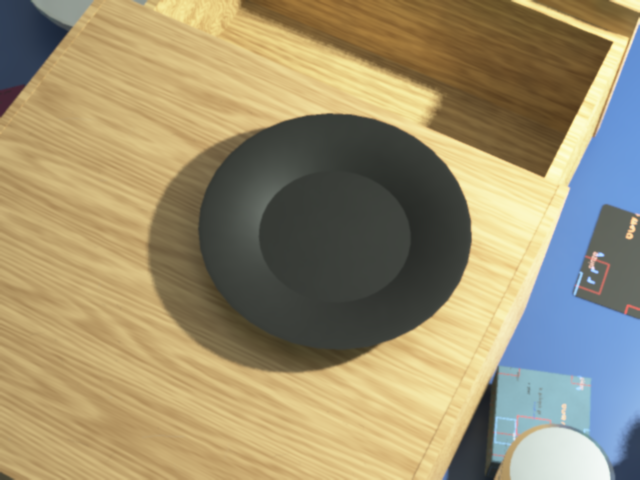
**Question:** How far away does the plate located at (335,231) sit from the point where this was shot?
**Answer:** approximately 0.751 m

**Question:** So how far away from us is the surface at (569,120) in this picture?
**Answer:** approximately 0.973 m

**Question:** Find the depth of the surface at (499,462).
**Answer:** approximately 0.830 m

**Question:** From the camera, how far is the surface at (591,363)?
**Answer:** approximately 0.901 m

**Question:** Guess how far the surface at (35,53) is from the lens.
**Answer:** approximately 1.025 m

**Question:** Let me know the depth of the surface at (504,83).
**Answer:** approximately 0.975 m

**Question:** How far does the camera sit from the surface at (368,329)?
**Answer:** approximately 0.710 m

